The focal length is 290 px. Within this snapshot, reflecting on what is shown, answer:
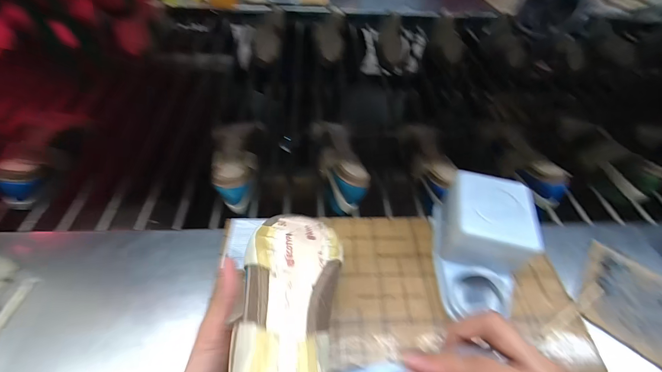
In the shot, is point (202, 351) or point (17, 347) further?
point (17, 347)

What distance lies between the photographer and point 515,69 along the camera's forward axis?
2.838ft

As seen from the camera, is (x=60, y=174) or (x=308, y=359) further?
(x=60, y=174)

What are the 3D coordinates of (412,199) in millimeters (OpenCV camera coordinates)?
(161, 26, 568)

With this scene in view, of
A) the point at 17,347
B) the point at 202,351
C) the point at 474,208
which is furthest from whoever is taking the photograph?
the point at 17,347

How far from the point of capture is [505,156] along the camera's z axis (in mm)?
590

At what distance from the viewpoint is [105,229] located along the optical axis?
518 millimetres

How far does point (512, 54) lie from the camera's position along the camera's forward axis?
0.861m

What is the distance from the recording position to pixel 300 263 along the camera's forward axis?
0.260 metres

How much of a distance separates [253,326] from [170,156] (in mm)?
534

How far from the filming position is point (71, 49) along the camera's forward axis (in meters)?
0.667

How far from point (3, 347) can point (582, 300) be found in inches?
32.43

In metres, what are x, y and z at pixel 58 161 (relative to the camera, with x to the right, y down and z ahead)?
(-0.521, -0.046, 0.550)

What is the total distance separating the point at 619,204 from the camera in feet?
1.906

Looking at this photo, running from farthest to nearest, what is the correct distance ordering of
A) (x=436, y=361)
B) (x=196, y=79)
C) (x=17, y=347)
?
(x=196, y=79) → (x=17, y=347) → (x=436, y=361)

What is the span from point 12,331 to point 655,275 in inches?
37.65

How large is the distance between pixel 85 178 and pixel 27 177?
0.312 feet

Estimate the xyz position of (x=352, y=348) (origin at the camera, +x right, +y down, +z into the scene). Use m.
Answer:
(0.027, 0.198, 0.352)

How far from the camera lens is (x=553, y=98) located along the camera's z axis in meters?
0.808

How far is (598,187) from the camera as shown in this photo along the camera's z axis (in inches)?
23.80

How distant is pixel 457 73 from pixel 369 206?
2.307 feet

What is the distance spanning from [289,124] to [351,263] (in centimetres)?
69.6

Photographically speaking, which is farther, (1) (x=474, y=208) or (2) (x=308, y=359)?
(1) (x=474, y=208)
